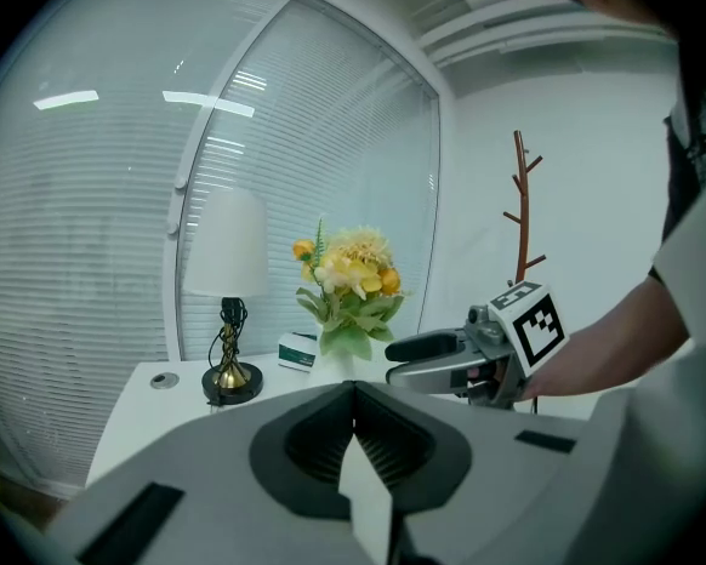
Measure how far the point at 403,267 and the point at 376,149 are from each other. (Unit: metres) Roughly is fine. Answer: About 0.52 metres.
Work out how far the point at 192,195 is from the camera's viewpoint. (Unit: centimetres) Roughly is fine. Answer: The depth is 34 centimetres.
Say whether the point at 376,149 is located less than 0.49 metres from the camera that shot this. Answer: no
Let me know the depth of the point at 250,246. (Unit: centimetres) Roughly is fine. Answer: It's about 26 centimetres away.
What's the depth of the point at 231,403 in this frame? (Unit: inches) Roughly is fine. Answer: Close to 10 inches.
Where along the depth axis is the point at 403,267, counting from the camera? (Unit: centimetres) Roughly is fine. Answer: Roughly 83 centimetres.
